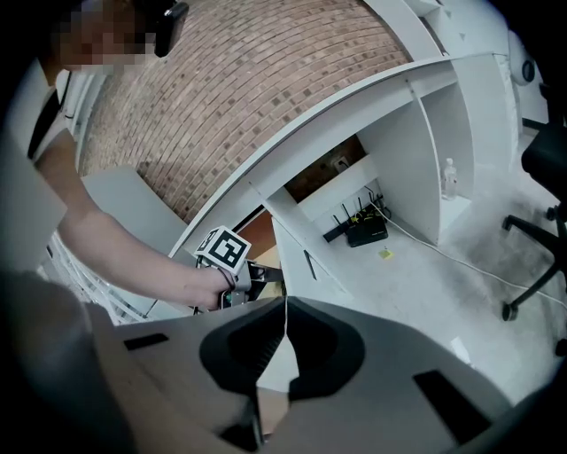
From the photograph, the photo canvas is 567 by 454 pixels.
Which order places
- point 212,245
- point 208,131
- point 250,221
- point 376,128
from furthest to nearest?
point 208,131
point 376,128
point 250,221
point 212,245

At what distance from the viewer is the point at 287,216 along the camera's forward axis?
1.333ft

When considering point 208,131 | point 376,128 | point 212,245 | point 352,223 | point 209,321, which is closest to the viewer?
point 209,321

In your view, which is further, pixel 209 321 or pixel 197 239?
pixel 197 239

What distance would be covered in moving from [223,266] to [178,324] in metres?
0.17

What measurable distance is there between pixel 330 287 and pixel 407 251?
519 millimetres

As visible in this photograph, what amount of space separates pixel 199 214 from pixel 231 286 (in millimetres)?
174

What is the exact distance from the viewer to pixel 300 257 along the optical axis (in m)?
0.35

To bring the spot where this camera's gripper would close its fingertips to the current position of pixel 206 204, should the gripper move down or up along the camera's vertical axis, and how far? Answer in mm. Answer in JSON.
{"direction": "up", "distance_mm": 106}

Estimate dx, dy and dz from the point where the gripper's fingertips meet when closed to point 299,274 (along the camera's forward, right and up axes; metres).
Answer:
(0.173, 0.039, -0.045)

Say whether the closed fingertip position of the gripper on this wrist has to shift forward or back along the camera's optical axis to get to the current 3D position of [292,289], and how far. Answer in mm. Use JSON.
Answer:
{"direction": "forward", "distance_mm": 115}

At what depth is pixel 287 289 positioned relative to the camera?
22.2 cm

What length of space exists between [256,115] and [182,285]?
86.2 centimetres

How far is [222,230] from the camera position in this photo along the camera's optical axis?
22.6 cm

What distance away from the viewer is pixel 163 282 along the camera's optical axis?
0.510 ft

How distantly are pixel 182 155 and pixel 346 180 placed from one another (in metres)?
1.04

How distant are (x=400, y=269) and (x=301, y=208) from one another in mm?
623

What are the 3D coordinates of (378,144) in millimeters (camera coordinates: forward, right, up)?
(489, 442, 398)

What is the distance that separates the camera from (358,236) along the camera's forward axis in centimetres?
80.1

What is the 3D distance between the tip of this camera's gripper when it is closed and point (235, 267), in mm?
133

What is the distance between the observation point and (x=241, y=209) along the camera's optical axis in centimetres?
33.0

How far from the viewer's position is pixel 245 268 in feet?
0.76

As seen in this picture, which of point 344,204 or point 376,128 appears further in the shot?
point 344,204

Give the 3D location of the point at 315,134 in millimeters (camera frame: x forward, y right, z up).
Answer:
(255, 69, 209)

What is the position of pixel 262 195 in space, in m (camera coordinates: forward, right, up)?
(0.322, -0.053, 0.083)

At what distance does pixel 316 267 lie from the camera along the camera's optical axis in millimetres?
421

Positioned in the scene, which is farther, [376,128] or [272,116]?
[272,116]
